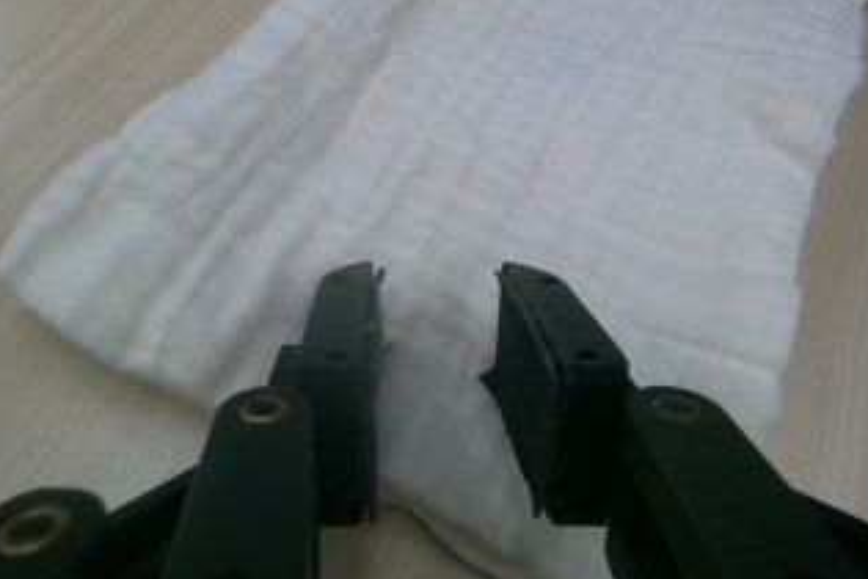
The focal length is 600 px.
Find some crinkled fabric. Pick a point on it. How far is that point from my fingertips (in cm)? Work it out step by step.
Where the fingertips would meet: pixel (431, 315), depth ~ 11.4 cm
Crinkled fabric: pixel (569, 139), depth ~ 15.1 cm
Ahead = object depth - fingertip depth = 15.1 - 11.4 = 3.7 cm
Right of the fingertips ~ 3.8 cm
Down from the fingertips ~ -4.2 cm
Straight-line distance = sqrt(ahead**2 + right**2 + down**2) = sqrt(3.7**2 + 3.8**2 + (-4.2)**2) = 6.8 cm
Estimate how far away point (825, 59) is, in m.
0.182
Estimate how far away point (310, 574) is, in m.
0.051
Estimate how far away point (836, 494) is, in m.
0.119
